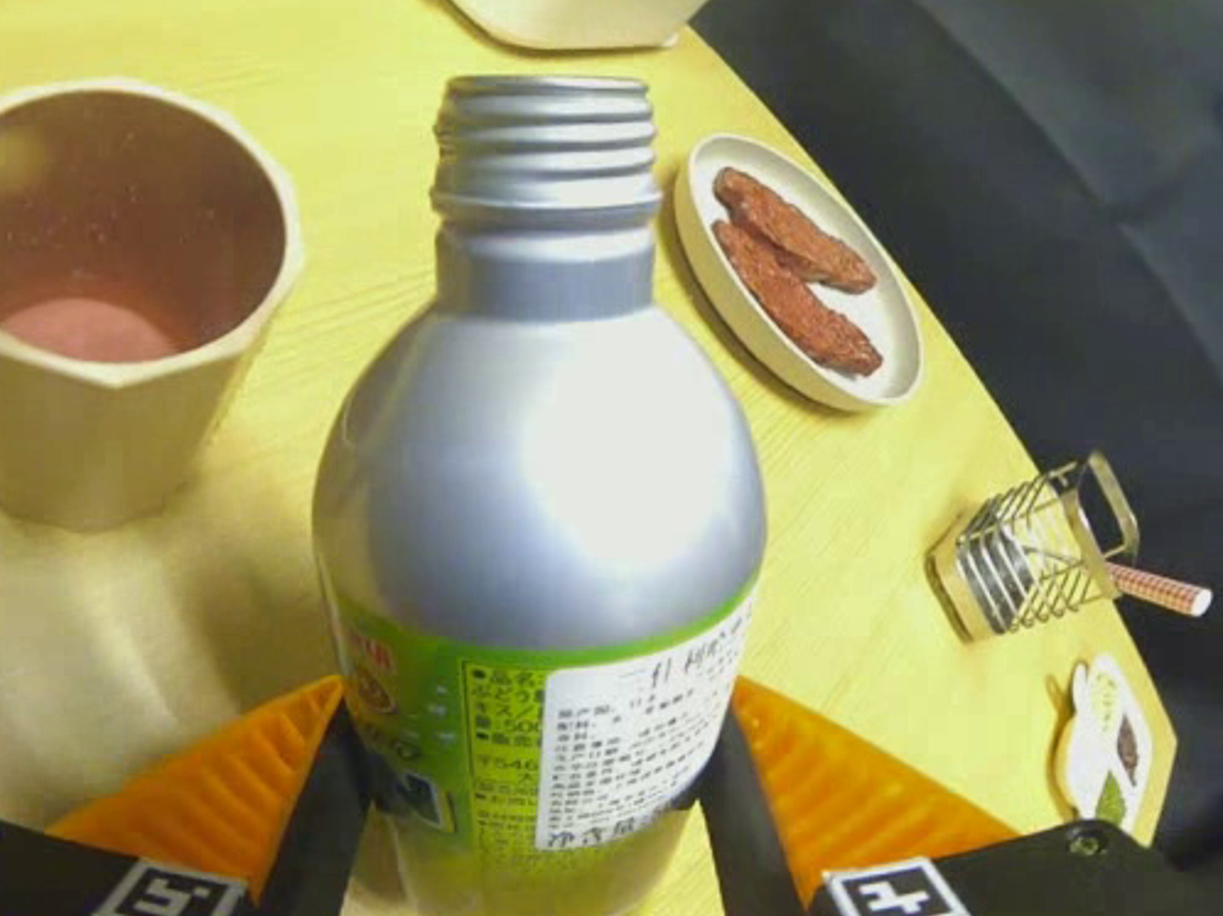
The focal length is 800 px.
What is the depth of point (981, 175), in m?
0.59
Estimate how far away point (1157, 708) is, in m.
0.47
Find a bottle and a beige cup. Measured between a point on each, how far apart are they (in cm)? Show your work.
Bottle: pixel (541, 514), depth ≈ 8.4 cm
Beige cup: pixel (99, 305), depth ≈ 22.3 cm
Gap across the image ≈ 14.2 cm
Depth gap = 22.3 - 8.4 = 13.9 cm
Straight-line distance = √(gap across the image² + depth gap²) = √(14.2² + 13.9²) = 19.9 cm
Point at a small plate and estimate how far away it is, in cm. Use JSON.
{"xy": [885, 372], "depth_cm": 43.3}
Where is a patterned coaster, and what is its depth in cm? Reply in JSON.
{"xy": [1106, 740], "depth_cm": 37.3}
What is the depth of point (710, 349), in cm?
38.8
